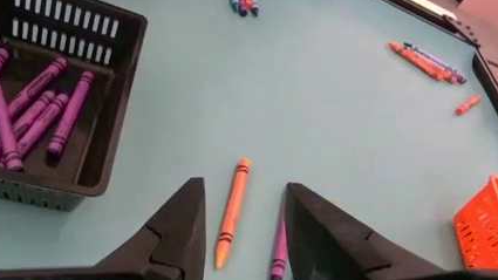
If the purple-grey crayon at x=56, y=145 were slid right in the camera's view with the gripper held still, would the two get closer?

yes

To push the purple-grey crayon toward the gripper, which side of it should your hand go on, right or left, as seen from the camera?

left

